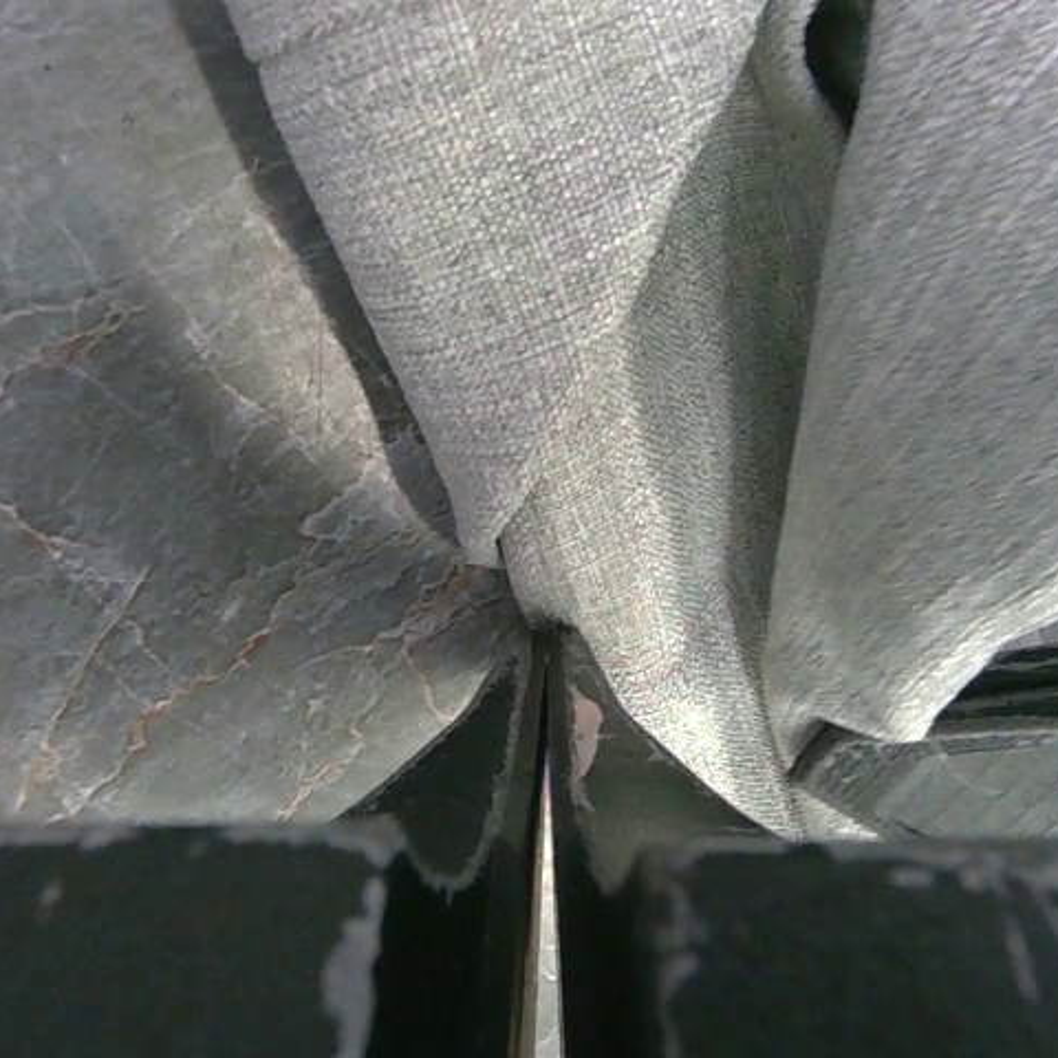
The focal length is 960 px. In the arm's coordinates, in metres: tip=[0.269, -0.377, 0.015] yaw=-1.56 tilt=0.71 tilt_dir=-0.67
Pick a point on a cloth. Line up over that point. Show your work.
Cloth: pixel (836, 380)
Going straight down, the gripper lands at: (530, 638)
Offset right in the image ≈ 0.019 m
Offset up in the image ≈ 0.047 m
Image right, in the arm's axes = (cos(yaw), sin(yaw)) = (cos(-1.56), sin(-1.56)) = (0.011, -1.000)
Image up, in the arm's axes = (-sin(yaw), cos(yaw)) = (1.000, 0.011)
Move = offset right × image right + offset up × image up = 0.019 × (0.011, -1.000) + 0.047 × (1.000, 0.011) = (0.047, -0.018) m
Goal = tip + move = (0.269, -0.377) + (0.047, -0.018) = (0.316, -0.395) m
Distance to move = √(0.047² + (-0.018)²) = 0.050 m
Lined up already (within 0.02 m)? 0.050 ≥ 0.02, so no
